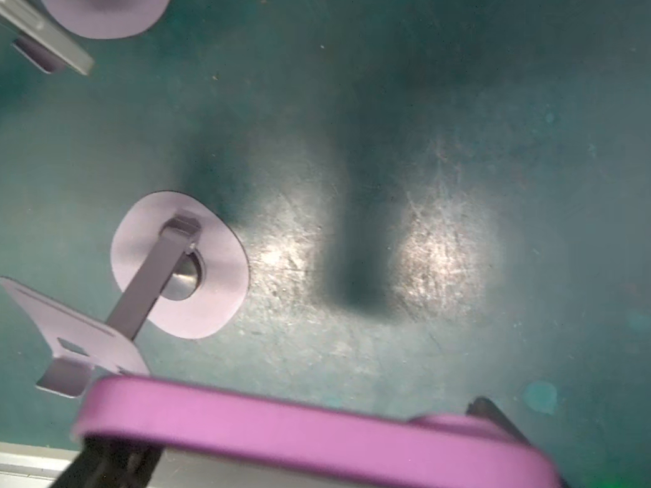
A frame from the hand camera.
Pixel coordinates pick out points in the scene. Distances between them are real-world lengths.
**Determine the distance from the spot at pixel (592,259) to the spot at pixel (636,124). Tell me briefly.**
I get 5.9 centimetres.

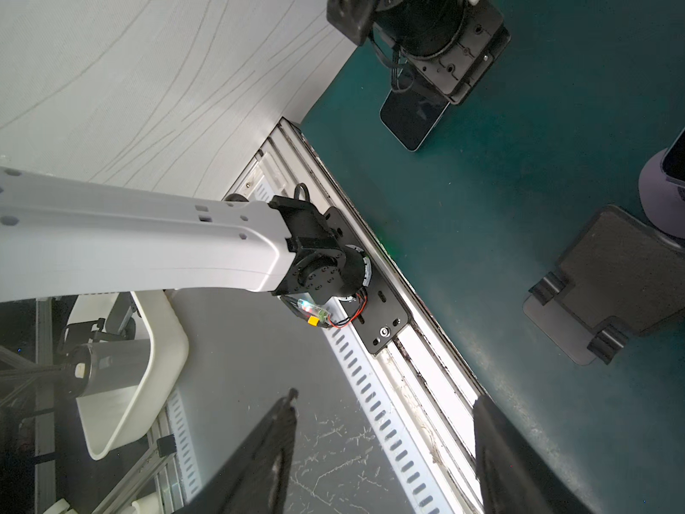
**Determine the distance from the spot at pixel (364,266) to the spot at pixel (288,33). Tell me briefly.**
I get 36.2 centimetres.

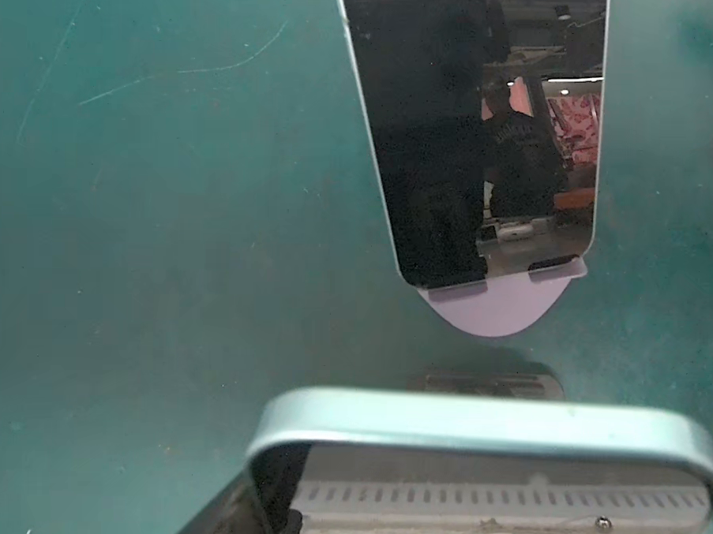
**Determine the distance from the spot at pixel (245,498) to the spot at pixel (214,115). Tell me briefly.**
I get 22.8 centimetres.

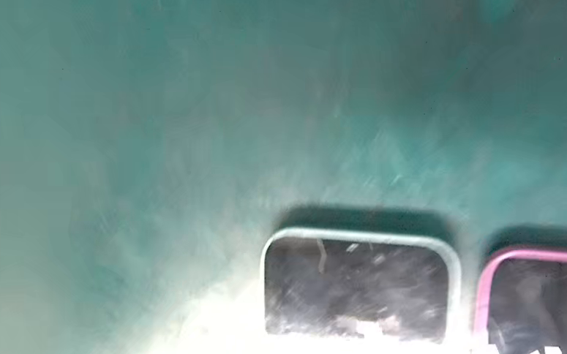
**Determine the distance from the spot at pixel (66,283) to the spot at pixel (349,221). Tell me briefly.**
I get 11.8 centimetres.

